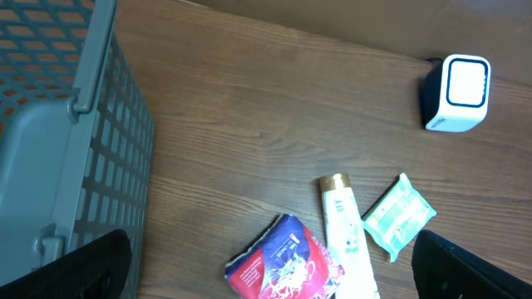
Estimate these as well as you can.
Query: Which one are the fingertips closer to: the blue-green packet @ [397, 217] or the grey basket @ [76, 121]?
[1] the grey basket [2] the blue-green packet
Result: [1] the grey basket
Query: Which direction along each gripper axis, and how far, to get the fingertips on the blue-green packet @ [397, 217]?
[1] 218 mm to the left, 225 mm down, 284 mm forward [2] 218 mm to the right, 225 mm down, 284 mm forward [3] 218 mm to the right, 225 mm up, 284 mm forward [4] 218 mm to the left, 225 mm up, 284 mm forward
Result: [2] 218 mm to the right, 225 mm down, 284 mm forward
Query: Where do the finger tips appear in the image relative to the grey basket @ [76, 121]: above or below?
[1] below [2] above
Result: [1] below
